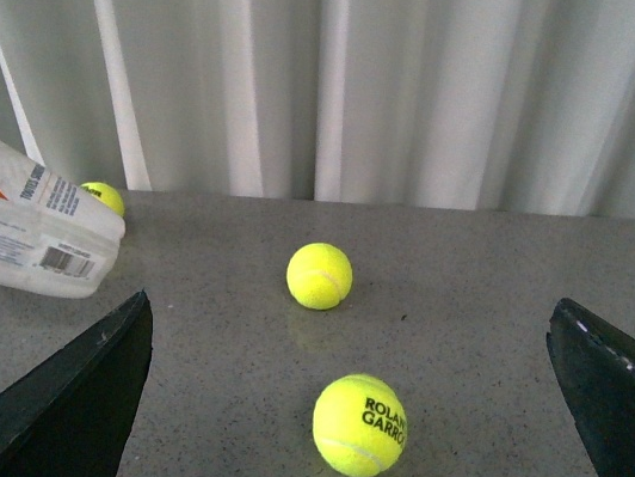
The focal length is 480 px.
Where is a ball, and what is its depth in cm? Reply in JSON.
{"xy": [359, 417], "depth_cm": 31.9}
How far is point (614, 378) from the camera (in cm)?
8.1
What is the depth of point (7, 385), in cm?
41.2
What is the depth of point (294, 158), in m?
0.69
